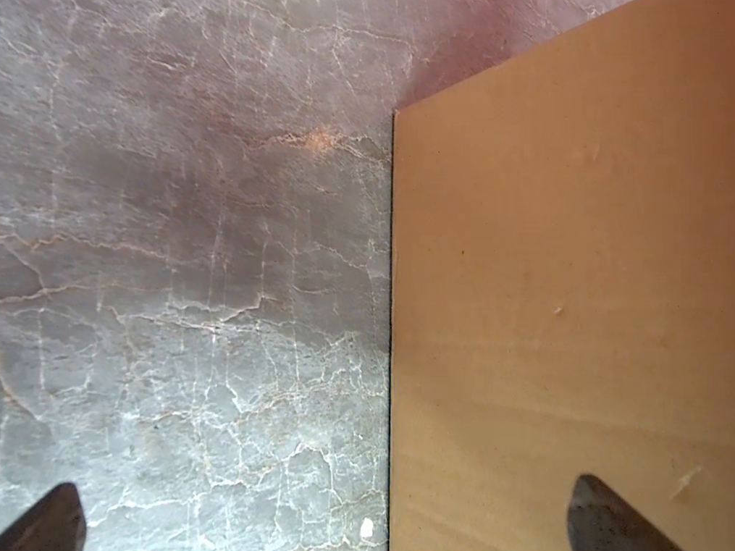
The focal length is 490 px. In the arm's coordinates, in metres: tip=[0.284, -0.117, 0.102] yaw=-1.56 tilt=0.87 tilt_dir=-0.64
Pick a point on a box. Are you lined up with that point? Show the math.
Box: pixel (710, 211)
Going straight down, the gripper lands at: (161, 429)
Error right in the picture: about 0.105 m
Error up in the picture: about 0.062 m
Picture right, in the arm's axes = (cos(yaw), sin(yaw)) = (cos(-1.56), sin(-1.56)) = (0.011, -1.000)
Picture up, in the arm's axes = (-sin(yaw), cos(yaw)) = (1.000, 0.011)
Move = error right * picture right + error up * picture up = 0.105 * (0.011, -1.000) + 0.062 * (1.000, 0.011) = (0.063, -0.104) m
Goal = tip + move = (0.284, -0.117) + (0.063, -0.104) = (0.347, -0.221) m
Distance to move = sqrt(0.063^2 + (-0.104)^2) = 0.122 m
Lined up (within 0.02 m)? 0.122 >= 0.02, so no
